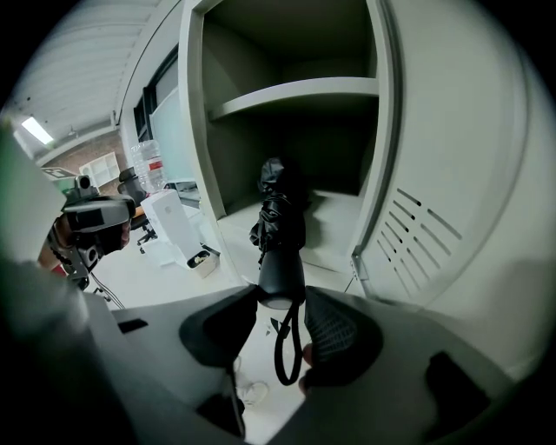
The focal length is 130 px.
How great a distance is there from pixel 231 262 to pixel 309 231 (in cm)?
23.0

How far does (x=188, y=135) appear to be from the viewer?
0.167 metres

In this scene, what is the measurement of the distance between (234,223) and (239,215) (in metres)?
0.029

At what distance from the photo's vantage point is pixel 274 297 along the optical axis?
0.320 ft

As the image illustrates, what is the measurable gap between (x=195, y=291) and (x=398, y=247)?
1479mm

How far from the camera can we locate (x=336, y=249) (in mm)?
173

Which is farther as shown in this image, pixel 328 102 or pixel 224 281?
pixel 224 281

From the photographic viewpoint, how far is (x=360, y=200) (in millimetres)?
290

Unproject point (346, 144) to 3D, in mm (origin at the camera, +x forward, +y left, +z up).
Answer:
(393, -239, 271)

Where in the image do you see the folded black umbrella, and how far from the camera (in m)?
[279,217], 0.145 m

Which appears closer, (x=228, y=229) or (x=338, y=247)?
(x=338, y=247)

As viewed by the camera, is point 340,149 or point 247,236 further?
point 340,149

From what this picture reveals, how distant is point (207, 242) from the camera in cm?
141.4

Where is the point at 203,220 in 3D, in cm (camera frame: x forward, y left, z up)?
(145.1, 89.5, 1.5)

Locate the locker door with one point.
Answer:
(453, 191)

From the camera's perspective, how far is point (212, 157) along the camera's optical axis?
0.235 metres

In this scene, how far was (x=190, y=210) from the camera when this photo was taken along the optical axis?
5.019 feet

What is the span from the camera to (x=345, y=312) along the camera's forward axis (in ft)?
0.181

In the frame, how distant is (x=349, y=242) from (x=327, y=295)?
0.425 ft
